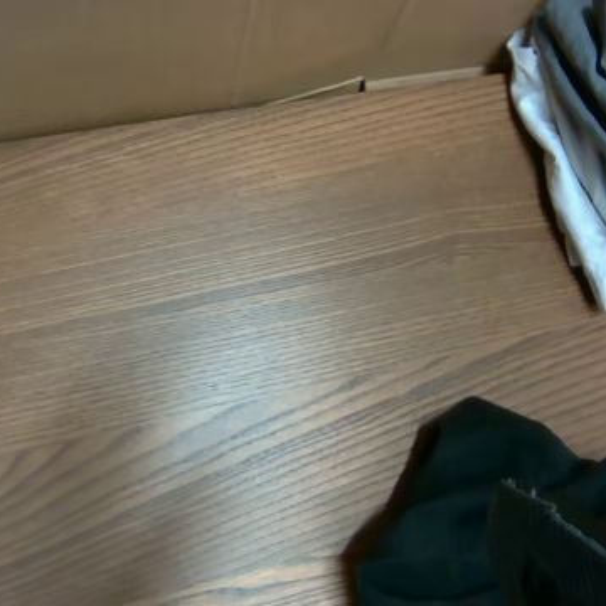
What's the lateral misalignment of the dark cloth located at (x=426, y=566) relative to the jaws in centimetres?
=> 14.2 cm right, roughly.
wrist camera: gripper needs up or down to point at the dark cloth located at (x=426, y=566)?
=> Head down to aim at the dark cloth located at (x=426, y=566).
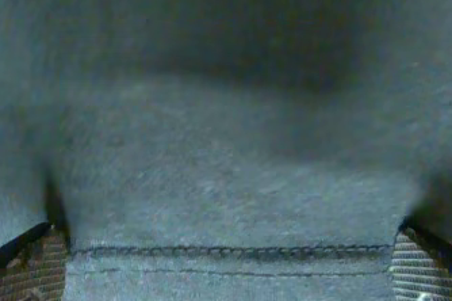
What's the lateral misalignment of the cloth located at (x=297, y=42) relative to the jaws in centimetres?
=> 1.2 cm right, roughly.
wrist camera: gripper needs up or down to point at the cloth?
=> Head up to aim at the cloth.
